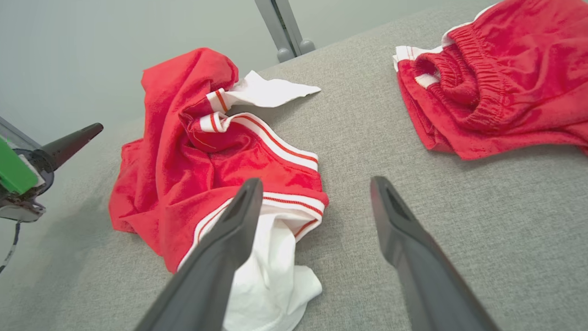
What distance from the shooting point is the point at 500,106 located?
0.178 m

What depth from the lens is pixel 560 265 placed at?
0.144m

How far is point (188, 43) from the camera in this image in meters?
0.753

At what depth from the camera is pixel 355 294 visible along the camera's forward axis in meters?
0.176

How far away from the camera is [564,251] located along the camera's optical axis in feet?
0.479

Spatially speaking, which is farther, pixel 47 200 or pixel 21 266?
pixel 47 200

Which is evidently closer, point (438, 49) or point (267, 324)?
point (267, 324)

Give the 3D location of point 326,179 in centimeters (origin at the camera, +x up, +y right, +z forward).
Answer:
(-1.2, 2.9, 23.5)

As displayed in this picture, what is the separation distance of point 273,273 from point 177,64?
25.5cm

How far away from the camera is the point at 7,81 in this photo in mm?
820

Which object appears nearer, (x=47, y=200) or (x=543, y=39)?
(x=543, y=39)

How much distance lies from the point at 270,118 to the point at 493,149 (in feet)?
0.730

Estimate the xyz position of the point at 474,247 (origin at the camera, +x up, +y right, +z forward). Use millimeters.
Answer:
(-52, 114, 165)

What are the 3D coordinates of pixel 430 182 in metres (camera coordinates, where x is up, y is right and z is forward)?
(-0.013, 0.103, 0.199)

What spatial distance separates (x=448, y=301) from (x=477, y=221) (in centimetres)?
14.2

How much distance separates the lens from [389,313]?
16.4cm

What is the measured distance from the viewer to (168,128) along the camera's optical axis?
26.2 cm

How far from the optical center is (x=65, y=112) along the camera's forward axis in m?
0.911

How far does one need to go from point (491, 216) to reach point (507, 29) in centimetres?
17.9

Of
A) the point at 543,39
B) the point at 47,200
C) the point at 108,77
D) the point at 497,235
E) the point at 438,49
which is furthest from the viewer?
the point at 108,77

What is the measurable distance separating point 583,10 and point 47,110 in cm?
127.3

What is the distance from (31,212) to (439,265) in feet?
1.199

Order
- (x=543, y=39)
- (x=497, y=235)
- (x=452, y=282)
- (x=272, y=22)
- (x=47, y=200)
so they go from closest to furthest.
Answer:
(x=452, y=282) → (x=497, y=235) → (x=543, y=39) → (x=47, y=200) → (x=272, y=22)
